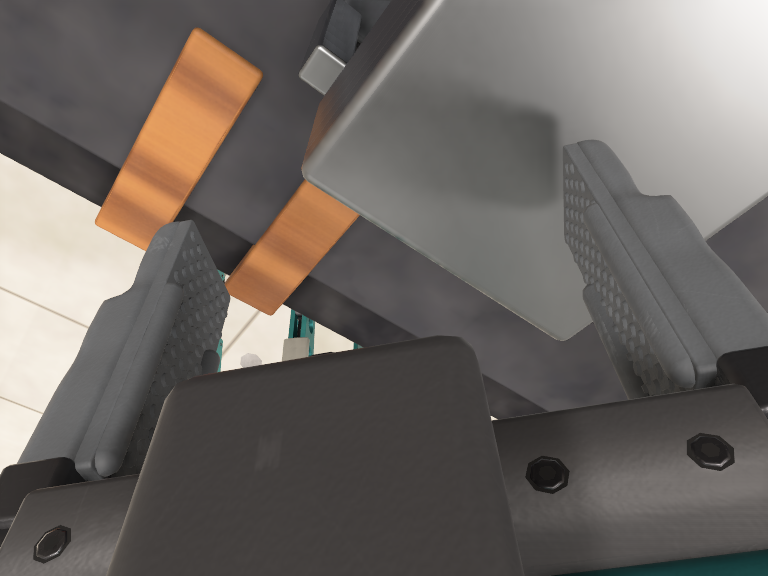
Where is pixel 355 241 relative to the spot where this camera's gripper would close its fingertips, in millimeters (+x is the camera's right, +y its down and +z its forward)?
(-18, -14, 221)

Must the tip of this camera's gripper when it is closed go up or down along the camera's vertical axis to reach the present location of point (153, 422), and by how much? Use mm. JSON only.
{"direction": "down", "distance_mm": 43}

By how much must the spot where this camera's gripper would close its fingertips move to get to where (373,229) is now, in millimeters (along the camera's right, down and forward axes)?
(-6, -21, 214)

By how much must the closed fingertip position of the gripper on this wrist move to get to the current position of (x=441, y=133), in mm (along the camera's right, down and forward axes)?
(16, -24, -3)

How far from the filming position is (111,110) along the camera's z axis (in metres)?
0.33

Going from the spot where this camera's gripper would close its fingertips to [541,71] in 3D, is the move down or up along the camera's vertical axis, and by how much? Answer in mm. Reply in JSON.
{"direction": "up", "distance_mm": 37}

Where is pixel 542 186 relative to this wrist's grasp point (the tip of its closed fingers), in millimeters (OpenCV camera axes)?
(45, -12, 7)

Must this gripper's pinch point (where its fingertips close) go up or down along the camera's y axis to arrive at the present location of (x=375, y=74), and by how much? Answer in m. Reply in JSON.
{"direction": "up", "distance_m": 0.037}

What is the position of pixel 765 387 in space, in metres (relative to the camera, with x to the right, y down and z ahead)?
(0.051, 0.013, 0.079)

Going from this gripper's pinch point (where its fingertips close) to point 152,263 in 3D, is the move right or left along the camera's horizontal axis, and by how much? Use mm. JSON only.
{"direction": "left", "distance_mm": 54}

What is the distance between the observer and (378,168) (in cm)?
16.2

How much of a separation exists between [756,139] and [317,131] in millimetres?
118

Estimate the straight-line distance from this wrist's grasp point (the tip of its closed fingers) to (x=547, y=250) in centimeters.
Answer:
5.4

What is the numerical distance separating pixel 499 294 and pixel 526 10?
0.283 ft

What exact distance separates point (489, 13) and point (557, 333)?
108 millimetres

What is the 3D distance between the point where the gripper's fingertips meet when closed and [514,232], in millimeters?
43

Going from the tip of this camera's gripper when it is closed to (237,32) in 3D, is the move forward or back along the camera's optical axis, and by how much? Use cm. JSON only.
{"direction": "forward", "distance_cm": 13.9}

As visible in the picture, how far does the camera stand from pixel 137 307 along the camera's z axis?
4.95 inches

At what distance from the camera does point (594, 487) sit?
0.06 meters

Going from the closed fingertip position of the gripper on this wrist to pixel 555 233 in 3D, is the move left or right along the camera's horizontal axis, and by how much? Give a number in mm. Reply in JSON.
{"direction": "right", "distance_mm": 51}
